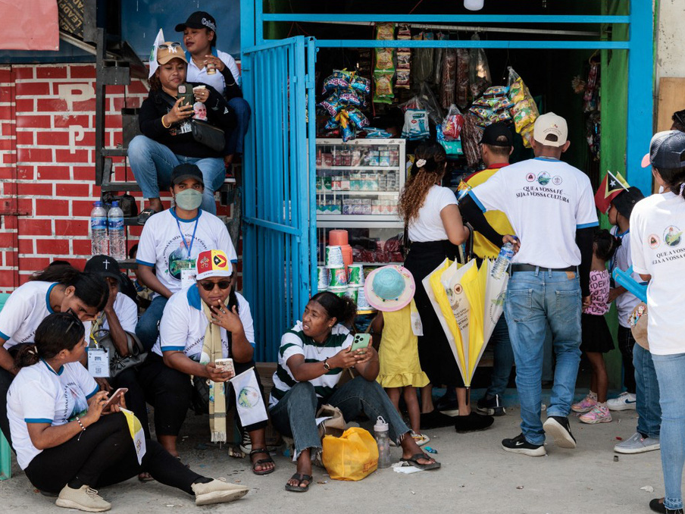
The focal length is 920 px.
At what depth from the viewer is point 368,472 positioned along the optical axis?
516cm

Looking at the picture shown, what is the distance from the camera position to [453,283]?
580 centimetres

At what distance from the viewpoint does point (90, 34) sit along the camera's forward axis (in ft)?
21.3

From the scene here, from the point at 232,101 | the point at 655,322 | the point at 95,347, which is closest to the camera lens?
the point at 655,322

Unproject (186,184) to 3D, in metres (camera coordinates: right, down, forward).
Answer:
(-0.98, -0.45, 5.80)

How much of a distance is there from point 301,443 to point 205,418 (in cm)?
156

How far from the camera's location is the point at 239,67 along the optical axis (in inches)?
280

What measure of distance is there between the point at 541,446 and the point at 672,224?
1804 millimetres

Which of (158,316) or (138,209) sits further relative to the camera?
(138,209)

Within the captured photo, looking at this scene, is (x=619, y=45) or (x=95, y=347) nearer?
(x=95, y=347)

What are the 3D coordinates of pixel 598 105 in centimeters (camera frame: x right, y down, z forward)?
(208, -123, 743)

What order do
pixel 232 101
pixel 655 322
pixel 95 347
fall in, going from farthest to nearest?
pixel 232 101 > pixel 95 347 > pixel 655 322

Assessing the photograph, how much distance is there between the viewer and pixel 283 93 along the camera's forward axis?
6.17 m

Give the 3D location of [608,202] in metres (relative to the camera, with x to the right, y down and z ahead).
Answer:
(1.88, -0.39, 6.44)

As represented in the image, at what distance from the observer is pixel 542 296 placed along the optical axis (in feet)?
17.4

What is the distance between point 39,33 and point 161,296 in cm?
237

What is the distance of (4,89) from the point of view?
7.46 metres

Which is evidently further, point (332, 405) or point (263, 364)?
point (263, 364)

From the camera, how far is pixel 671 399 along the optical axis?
432 centimetres

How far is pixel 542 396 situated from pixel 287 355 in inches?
95.2

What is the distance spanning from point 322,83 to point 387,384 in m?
3.01

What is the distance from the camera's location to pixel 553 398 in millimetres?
5407

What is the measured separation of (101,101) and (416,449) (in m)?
3.26
